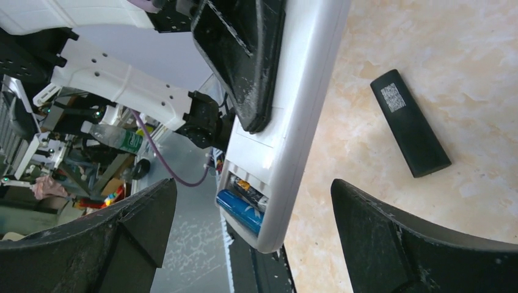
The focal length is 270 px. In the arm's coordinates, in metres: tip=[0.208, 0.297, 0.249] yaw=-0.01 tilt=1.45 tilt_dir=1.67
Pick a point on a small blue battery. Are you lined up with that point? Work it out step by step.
Small blue battery: pixel (238, 207)
Where the gripper would land if it went straight down: (252, 184)
Offset right in the picture ~ -0.002 m
Offset up in the picture ~ -0.015 m
Picture right, in the arm's axes = (cos(yaw), sin(yaw)) = (cos(-0.01), sin(-0.01)) = (1.000, -0.010)
Picture up, in the arm's axes = (-sin(yaw), cos(yaw)) = (0.010, 1.000)
Move = offset right * picture right + offset up * picture up = -0.002 * (1.000, -0.010) + (-0.015) * (0.010, 1.000) = (-0.002, -0.015) m
New position = tip + move = (0.208, 0.297) + (-0.002, -0.015) = (0.206, 0.282) m
Length of the move = sqrt((-0.002)**2 + (-0.015)**2) = 0.015 m
Lined up (within 0.02 m)? 0.015 < 0.02, so yes
